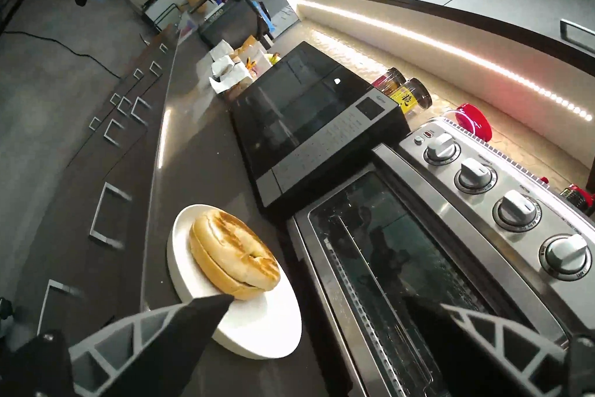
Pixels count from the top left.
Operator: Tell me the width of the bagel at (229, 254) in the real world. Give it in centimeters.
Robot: roughly 9.6 centimeters
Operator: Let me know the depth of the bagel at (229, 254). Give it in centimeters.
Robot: roughly 25.1 centimeters
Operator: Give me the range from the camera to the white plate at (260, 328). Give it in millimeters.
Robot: roughly 267 millimeters
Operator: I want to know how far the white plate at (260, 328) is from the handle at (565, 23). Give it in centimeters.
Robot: roughly 67.3 centimeters
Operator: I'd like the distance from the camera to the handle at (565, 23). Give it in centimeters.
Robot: roughly 37.3 centimeters
